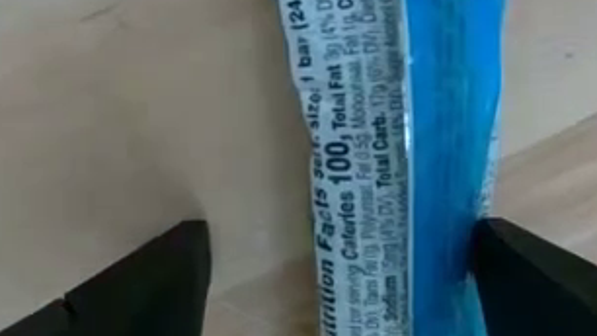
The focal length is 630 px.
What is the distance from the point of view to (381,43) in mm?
88

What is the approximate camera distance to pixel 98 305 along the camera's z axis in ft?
0.240

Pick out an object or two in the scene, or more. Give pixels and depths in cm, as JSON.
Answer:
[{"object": "light blue granola bar", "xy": [397, 155], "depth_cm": 9.2}]

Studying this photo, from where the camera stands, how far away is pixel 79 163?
96 mm

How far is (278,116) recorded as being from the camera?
101mm

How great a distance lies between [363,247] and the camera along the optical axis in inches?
3.81

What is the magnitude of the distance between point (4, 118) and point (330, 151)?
0.157ft

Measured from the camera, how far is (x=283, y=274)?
11.0 centimetres

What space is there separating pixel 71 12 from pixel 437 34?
52 mm

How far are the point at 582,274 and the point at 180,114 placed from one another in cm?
6.1

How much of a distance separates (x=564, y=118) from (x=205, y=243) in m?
0.067

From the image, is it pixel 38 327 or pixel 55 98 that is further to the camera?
pixel 55 98

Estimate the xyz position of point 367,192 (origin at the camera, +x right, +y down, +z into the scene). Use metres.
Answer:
(0.010, 0.004, 0.094)

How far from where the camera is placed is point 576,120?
0.374ft

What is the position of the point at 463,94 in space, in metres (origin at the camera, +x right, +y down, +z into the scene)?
(0.024, -0.011, 0.092)

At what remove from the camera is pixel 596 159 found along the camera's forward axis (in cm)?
11.8

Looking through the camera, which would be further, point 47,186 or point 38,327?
point 47,186
